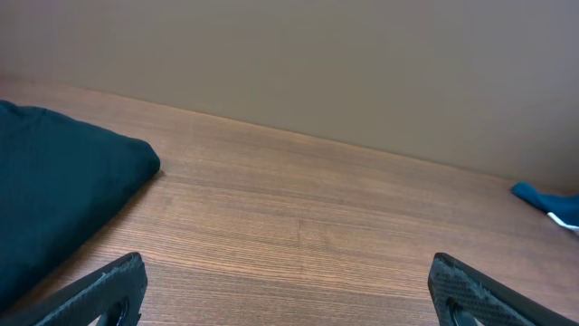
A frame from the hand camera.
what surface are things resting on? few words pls a brown wood-grain surface
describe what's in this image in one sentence A mostly empty brown wood-grain surface against a plain wall, with a dark teal item at the left, a bit of blue material at the right edge, and dark gripper fingers in the bottom corners.
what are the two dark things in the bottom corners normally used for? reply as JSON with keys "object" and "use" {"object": "gripper fingers", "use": "grasping and holding objects"}
Would you say the point at column 307, row 210 sits under 26 cm away from the camera? Reply YES or NO. NO
What's the range from the camera to the plain wall at column 317, row 63, in centimetres? Round it. 54 cm
